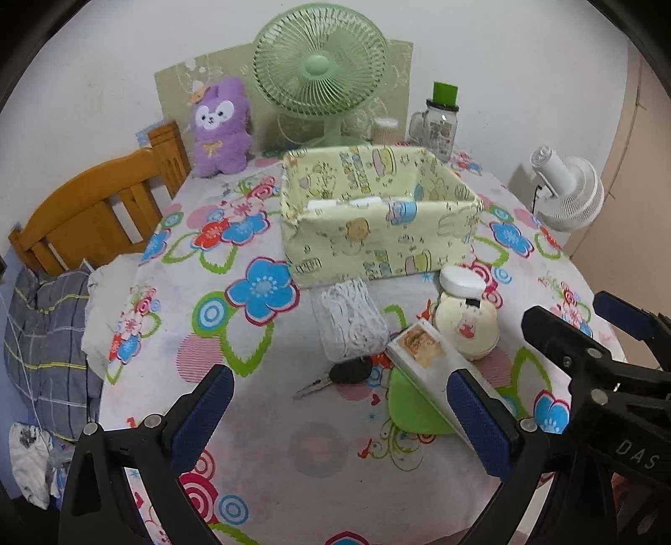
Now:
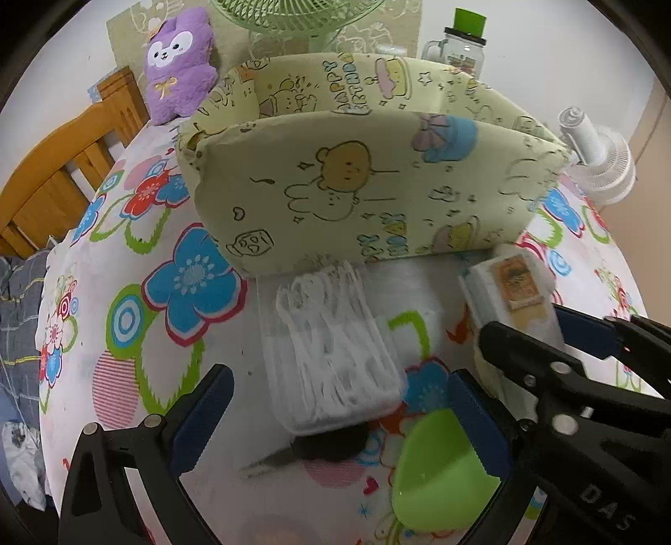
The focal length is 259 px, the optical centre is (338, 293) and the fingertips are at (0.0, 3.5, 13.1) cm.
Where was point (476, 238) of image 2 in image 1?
[431, 263]
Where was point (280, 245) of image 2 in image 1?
[324, 267]
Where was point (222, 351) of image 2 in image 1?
[287, 327]
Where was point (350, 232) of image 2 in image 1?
[359, 261]
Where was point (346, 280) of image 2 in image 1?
[358, 287]
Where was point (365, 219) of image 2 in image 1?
[367, 254]
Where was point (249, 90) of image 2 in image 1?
[294, 172]
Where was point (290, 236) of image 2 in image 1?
[330, 263]
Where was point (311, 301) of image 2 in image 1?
[340, 297]
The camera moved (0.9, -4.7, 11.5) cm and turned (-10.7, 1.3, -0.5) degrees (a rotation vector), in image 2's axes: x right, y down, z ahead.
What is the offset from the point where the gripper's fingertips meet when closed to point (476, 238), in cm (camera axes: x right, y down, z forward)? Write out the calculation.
Match in image 1: (431, 263)
Lens distortion: too large to triangulate
Estimated depth ≈ 14.4 cm
Right of the camera ≈ 8.7 cm
Down from the camera ≈ -3.5 cm
Offset = (right, down, depth) - fingertips = (8.7, -3.5, 14.4) - (0.0, 3.5, 13.1) = (8.7, -7.0, 1.3) cm
If I closed now, would that point be between the fingertips? no
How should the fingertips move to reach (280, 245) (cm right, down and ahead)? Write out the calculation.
Match in image 1: (324, 267)
Lens distortion: small
With the camera's turn undone = (324, 267) rotated by (10.7, -1.3, 0.5) degrees = (318, 216)
Shift in x = 318 - 280 = 38 px
Pixels from centre = 318 - 338 = -20 px
Depth = (focal length * move right - pixels from centre * move ahead) / shift = (259 * 0.9 - (-20) * 11.5) / 38 = (233.1 - (-230)) / 38 = 463.1 / 38 = 12.2 cm
Right of the camera = (x - centre x) * depth / focal length = (280 - 338) * 12.2 / 259 = -2.7 cm
Down from the camera = (y - centre y) * depth / focal length = (245 - 293) * 12.2 / 259 = -2.3 cm
Offset = (right, down, depth) - fingertips = (-2.7, -2.3, 12.2) - (0.0, 3.5, 13.1) = (-2.7, -5.8, -0.9) cm
If I closed now, would that point be between the fingertips? no
